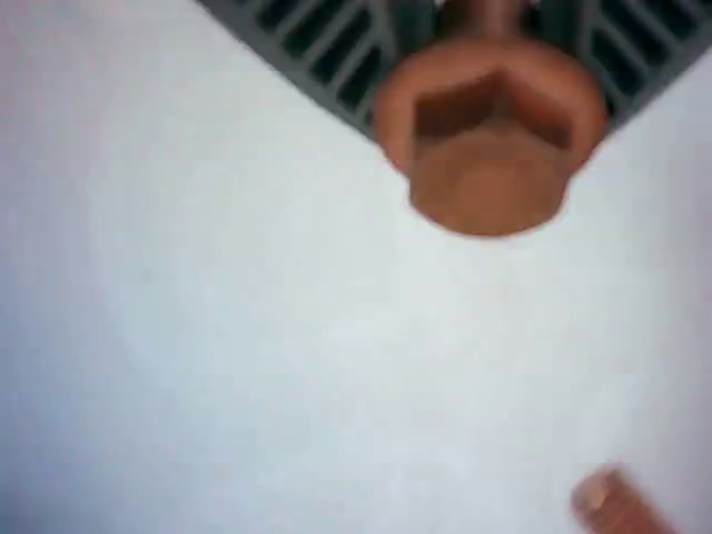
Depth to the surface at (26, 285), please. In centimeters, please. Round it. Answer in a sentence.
The z-distance from the camera to the surface at (26, 285) is 20 cm.
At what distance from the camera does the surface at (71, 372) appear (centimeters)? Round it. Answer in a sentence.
The depth of the surface at (71, 372) is 22 cm.
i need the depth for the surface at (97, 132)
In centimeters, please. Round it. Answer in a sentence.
The range from the camera to the surface at (97, 132) is 17 cm.
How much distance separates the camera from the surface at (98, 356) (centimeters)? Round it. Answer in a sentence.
The distance between the lens and the surface at (98, 356) is 21 cm.
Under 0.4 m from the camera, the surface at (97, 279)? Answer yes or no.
Yes
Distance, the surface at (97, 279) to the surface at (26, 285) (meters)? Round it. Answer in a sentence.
The 3D distance between the surface at (97, 279) and the surface at (26, 285) comes to 0.03 m.
